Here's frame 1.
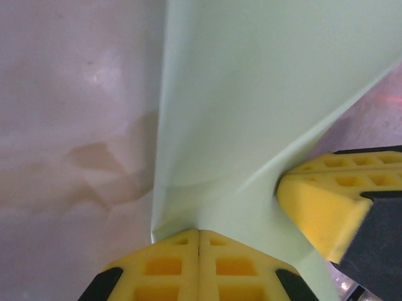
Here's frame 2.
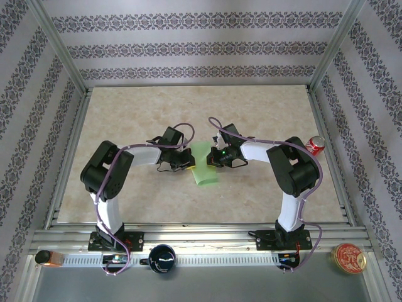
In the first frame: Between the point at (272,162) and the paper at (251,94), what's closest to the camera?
The paper at (251,94)

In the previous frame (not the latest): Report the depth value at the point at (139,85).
6.4 centimeters

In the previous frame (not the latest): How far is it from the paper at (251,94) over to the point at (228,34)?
2.3 centimeters

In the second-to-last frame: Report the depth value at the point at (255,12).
7.5 centimeters

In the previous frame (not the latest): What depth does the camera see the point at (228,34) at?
7.2 centimeters

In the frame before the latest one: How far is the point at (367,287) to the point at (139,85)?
12.0 centimeters

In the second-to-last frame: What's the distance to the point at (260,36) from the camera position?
8.0 centimeters

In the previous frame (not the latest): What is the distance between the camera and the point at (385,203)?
8.8 centimeters

